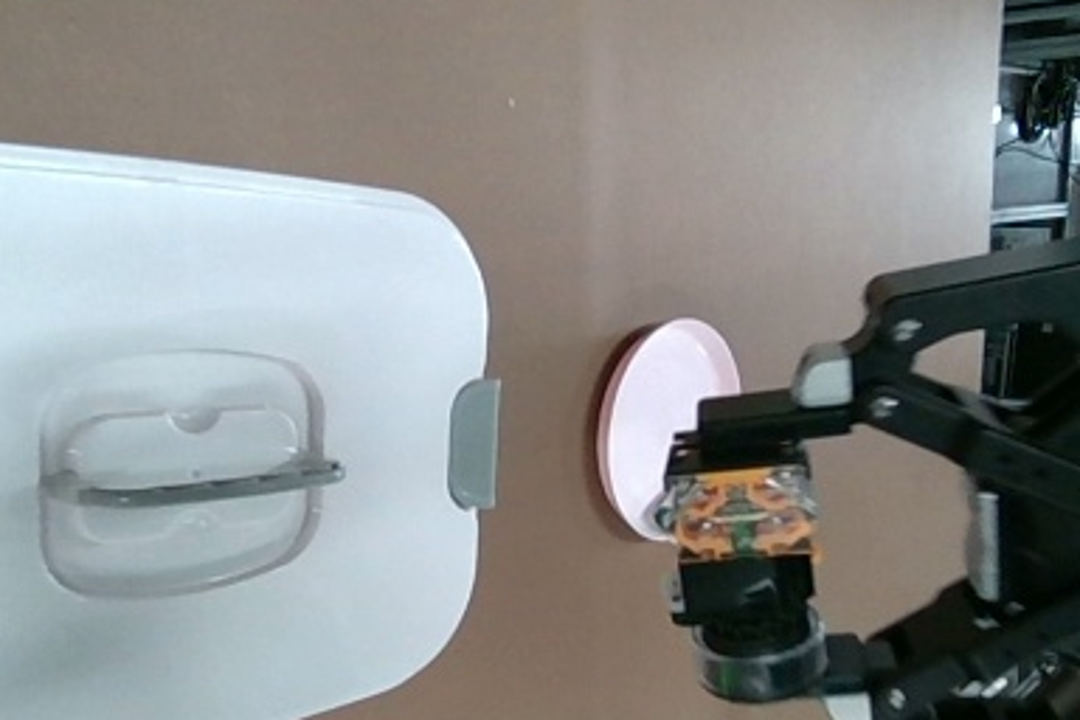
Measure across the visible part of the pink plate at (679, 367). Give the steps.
Real size ≈ 17.6 cm
Edges: (613, 509), (704, 324)
Size in the image = √((704 - 613)² + (509 - 324)²) = 206 px
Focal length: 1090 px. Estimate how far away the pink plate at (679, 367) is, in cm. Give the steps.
Distance = focal length · real size / size in the image = 1090 · 17.6 / 206 = 93.1 cm
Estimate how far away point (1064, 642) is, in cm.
28.2
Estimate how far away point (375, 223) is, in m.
0.48
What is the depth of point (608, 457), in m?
0.85
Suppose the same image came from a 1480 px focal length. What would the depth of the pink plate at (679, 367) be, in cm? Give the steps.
Distance = focal length · real size / size in the image = 1480 · 17.6 / 206 = 126.4 cm
